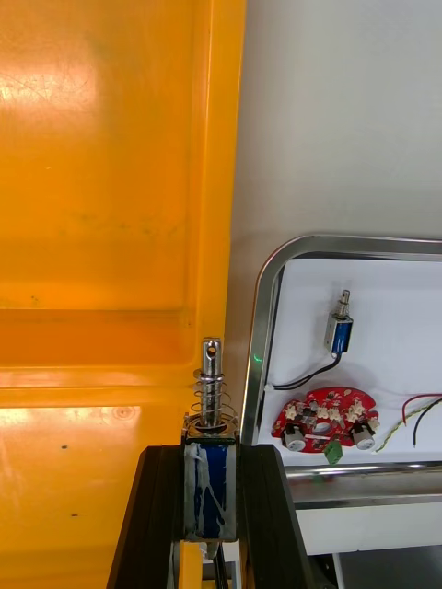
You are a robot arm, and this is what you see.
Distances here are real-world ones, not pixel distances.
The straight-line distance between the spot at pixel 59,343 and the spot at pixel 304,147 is 0.206 meters.
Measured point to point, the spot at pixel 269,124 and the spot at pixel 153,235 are 0.106 meters apart.
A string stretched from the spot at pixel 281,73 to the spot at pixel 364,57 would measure 0.054 meters.
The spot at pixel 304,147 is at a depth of 0.242 meters.
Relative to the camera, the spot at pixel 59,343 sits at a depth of 0.230 meters.
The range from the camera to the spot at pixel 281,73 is 0.224 meters.
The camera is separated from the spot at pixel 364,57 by 0.226 meters.
